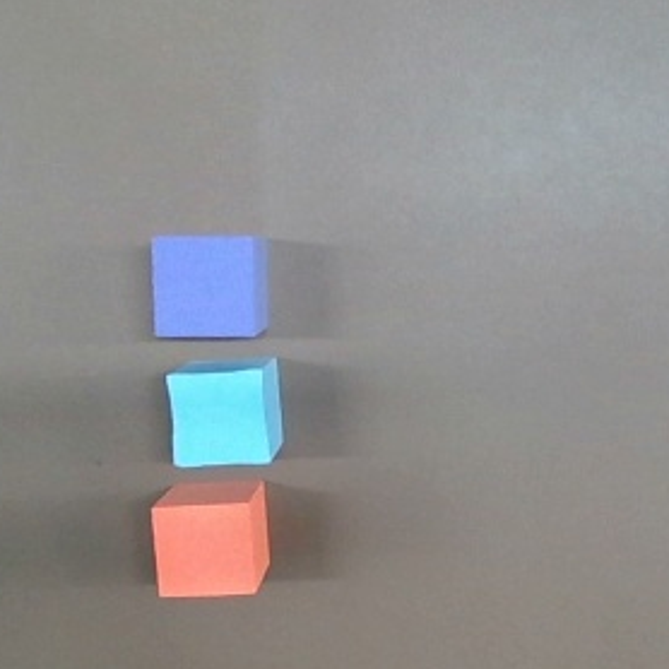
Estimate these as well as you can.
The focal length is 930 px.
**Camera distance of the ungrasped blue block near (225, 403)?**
roughly 576 millimeters

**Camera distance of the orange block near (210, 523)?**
roughly 583 millimeters

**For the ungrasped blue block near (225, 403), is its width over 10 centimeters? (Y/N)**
N

